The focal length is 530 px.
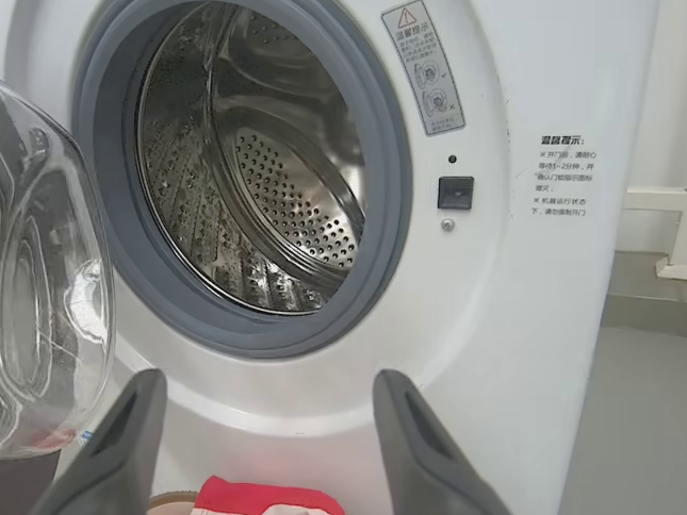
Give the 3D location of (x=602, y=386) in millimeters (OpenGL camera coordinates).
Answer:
(445, -228, -962)

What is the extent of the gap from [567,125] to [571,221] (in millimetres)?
57

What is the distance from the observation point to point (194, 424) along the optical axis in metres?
0.553

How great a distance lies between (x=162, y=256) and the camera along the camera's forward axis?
586 millimetres

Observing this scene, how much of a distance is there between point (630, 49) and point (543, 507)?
1.062ft

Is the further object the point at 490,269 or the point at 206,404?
the point at 206,404

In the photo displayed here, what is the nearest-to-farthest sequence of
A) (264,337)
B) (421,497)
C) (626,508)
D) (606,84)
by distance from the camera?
1. (421,497)
2. (606,84)
3. (264,337)
4. (626,508)

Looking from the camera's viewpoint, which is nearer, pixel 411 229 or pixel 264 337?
pixel 411 229

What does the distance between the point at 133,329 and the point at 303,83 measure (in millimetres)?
429

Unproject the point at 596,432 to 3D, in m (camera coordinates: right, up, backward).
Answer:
(0.393, -0.276, -0.852)

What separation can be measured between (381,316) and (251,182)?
509 mm

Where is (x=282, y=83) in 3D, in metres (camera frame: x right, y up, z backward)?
(-0.092, 0.248, -0.794)

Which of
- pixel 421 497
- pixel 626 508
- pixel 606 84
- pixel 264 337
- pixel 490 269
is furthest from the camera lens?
pixel 626 508

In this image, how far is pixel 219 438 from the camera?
1.784 feet

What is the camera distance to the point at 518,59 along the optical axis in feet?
1.095

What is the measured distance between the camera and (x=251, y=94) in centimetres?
82.6

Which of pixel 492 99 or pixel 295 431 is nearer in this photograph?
pixel 492 99

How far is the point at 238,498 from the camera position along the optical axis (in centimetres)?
51.4

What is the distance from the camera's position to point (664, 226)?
1.260m

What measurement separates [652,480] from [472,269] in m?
0.580

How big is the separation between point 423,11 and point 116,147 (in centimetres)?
33.6

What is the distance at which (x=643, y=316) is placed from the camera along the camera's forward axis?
1.144 metres

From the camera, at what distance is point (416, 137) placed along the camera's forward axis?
38.7cm
